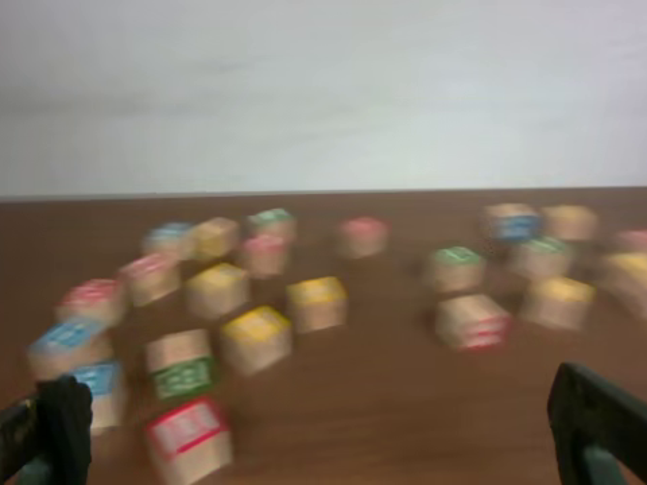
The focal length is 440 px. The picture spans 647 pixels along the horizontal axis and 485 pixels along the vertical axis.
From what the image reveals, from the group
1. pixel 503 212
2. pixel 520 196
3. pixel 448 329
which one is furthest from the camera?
pixel 520 196

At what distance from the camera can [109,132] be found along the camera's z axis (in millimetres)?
568

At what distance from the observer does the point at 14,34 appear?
0.50 metres

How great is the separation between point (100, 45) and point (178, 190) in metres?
0.20

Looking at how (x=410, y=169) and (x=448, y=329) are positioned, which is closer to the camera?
(x=448, y=329)

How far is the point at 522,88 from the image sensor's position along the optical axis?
596 mm

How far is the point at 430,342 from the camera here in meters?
0.37

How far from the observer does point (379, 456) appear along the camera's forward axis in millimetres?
274

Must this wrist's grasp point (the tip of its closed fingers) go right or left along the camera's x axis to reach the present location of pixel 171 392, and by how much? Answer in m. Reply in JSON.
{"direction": "left", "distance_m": 0.102}

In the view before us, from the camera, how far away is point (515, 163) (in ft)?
2.13

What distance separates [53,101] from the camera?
0.54 metres

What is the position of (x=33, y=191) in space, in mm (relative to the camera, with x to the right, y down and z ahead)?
(-409, -71, 597)

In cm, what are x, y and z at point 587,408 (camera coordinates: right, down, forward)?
(4.8, 3.1, 8.1)

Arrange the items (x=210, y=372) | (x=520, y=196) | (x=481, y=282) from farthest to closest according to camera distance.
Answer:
(x=520, y=196), (x=481, y=282), (x=210, y=372)

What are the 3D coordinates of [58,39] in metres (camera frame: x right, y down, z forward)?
(-0.318, -0.243, 0.509)

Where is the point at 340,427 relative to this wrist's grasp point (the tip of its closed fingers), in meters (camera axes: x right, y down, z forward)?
(0.016, 0.089, 0.195)

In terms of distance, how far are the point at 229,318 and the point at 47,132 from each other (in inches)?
15.55

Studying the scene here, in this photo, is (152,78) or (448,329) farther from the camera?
(152,78)

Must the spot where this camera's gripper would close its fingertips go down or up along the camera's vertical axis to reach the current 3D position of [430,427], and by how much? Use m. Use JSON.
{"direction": "down", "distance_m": 0.090}

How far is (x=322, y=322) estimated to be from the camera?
0.37 metres

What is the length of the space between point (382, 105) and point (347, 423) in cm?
42.8

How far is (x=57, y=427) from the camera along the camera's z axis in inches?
3.13

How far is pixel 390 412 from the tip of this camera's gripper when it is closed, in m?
0.23

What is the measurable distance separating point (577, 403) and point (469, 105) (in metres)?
0.58

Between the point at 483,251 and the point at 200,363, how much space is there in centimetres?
34.2

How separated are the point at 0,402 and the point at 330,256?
1.031 feet

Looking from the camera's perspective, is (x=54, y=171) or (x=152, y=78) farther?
(x=54, y=171)
